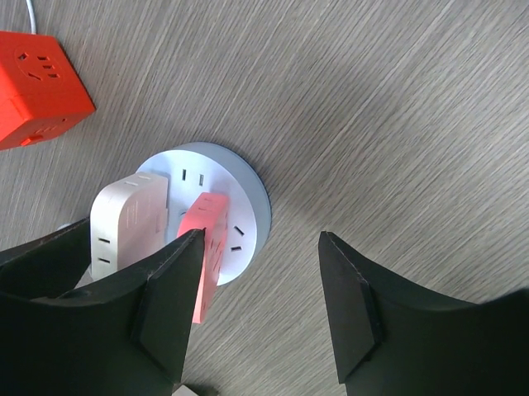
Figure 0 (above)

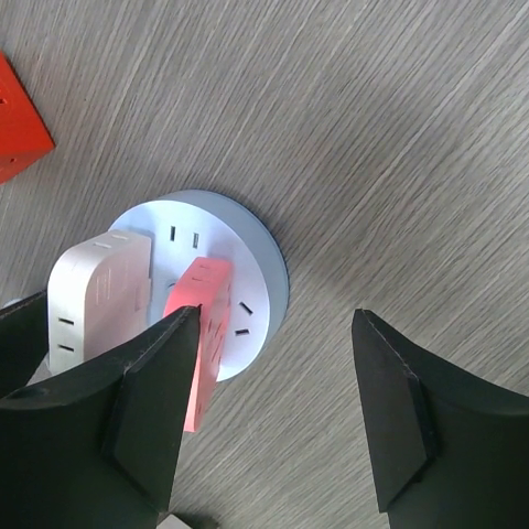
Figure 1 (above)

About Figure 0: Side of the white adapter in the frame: left.
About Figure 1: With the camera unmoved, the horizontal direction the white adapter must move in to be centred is right.
